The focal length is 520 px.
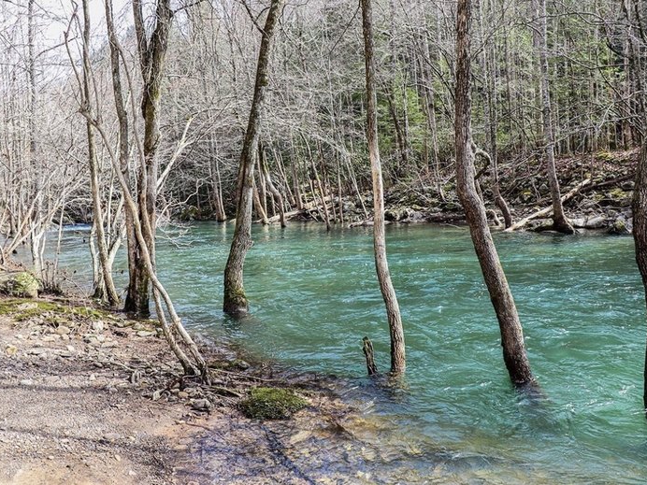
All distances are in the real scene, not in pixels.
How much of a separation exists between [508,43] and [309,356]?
71.0 ft

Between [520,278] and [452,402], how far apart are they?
6898mm

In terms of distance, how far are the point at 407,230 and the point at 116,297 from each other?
1524 cm

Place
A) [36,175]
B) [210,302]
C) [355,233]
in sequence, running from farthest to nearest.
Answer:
[355,233] → [36,175] → [210,302]

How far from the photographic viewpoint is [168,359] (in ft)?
21.9

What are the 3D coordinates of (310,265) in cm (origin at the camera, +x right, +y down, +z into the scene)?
(-36, 67, 1510)

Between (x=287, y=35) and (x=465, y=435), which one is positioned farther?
(x=287, y=35)

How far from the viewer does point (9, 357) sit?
18.8ft

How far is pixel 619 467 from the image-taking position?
4098mm

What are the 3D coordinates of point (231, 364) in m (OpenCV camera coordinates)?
(-1.16, 1.54, 6.60)

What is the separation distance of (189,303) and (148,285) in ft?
5.45

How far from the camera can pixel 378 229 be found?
6.13 m

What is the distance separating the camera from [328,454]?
4.28 m

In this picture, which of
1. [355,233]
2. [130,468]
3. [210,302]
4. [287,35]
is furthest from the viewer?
[355,233]

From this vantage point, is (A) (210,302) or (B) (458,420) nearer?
(B) (458,420)

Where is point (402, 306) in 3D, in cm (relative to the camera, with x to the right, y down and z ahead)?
(148, 121, 980)

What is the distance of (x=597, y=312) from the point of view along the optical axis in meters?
8.66

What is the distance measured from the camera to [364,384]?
5.98 metres

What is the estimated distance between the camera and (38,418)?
421 centimetres

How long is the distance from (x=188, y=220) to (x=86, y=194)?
22137 mm

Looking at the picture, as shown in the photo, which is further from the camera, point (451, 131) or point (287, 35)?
point (451, 131)

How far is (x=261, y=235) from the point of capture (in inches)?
986

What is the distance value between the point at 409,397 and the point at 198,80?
914 centimetres
